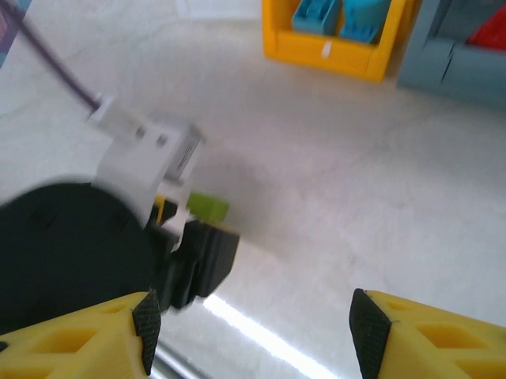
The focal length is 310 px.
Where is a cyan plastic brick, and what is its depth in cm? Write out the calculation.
Pixel: (315, 16)
Opposite edges: (295, 13), (337, 18)
Apparent span = √((337 - 295)² + (18 - 13)²) = 42 px
True span ≈ 4.1 cm
Depth = focal length · true span / apparent span = 310 · 4.1 / 42 = 30.3 cm
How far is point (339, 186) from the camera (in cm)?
29.6
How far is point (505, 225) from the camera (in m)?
0.24
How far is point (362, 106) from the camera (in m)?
0.30
